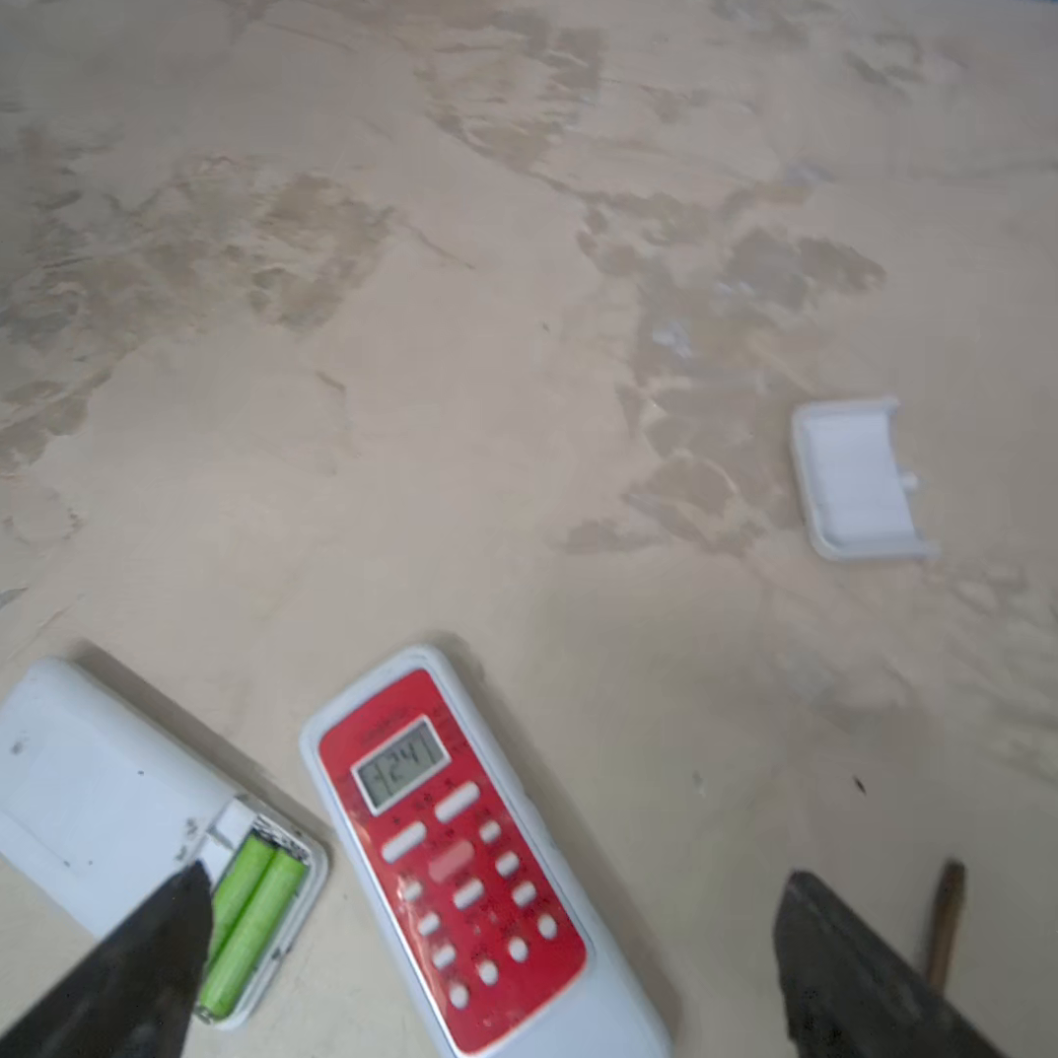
Prompt: Is the gripper opening of 8 centimeters wide enough to fit around the cover at x=859, y=481? Write 1 for yes and 0 for no.
Response: 1

Prompt: To get to the cover at x=859, y=481 in this view, which way must the red remote slide, left or right?
Response: right

Prompt: In the image, should the red remote move up or down to reach the cover at x=859, y=481?
Response: up

